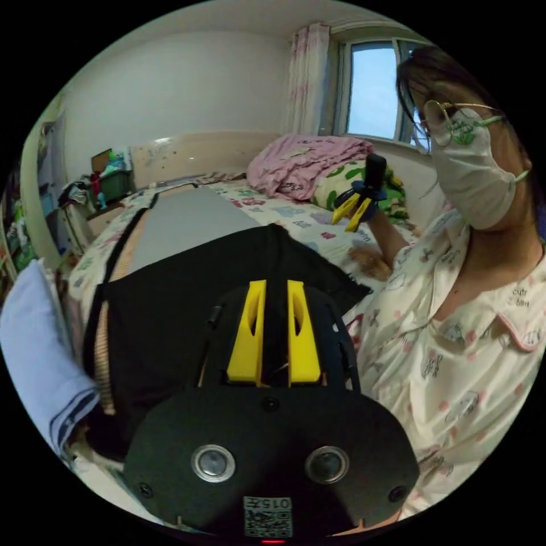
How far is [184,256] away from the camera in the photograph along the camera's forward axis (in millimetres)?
357

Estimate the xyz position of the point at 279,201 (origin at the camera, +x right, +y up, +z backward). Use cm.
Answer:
(2.4, 41.1, -80.0)

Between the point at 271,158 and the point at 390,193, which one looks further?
the point at 271,158

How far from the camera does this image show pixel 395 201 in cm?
74.8

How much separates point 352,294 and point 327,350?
0.897ft

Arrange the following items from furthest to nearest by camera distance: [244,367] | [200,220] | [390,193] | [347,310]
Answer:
[390,193] > [200,220] > [347,310] > [244,367]

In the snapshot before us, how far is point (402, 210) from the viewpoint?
0.807 metres

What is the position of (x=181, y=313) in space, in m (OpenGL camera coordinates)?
(-0.160, -0.060, -0.244)

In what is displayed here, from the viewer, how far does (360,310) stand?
11.06 inches

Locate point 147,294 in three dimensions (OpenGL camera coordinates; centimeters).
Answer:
(-26.0, -3.2, -26.5)

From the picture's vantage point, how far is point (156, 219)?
0.598 m

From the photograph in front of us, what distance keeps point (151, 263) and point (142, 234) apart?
0.877 ft

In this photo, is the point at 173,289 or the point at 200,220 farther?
the point at 200,220

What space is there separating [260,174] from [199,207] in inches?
21.47

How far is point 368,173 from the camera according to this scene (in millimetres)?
278

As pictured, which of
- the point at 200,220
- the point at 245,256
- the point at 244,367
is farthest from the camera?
the point at 200,220

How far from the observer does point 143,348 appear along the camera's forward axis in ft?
0.613

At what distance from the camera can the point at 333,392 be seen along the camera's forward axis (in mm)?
48

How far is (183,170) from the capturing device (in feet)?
4.754

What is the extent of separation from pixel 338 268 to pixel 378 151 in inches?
50.54

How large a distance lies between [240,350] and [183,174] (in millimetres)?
2176

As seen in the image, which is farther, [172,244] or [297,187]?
[297,187]

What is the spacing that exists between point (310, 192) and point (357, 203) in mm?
585
